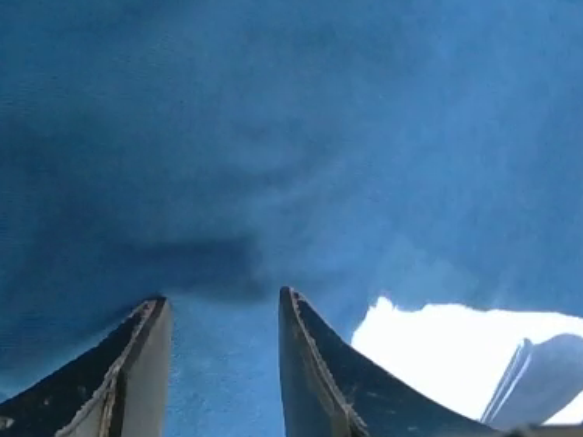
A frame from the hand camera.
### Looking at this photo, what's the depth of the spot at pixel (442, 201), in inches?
7.2 inches

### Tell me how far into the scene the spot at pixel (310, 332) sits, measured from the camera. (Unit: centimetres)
11.4 centimetres

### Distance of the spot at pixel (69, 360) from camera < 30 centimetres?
yes

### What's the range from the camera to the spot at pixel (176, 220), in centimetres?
13.5 centimetres

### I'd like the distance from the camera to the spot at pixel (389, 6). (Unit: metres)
0.144 metres

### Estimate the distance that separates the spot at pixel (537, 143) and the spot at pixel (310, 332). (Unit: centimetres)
11.7 centimetres

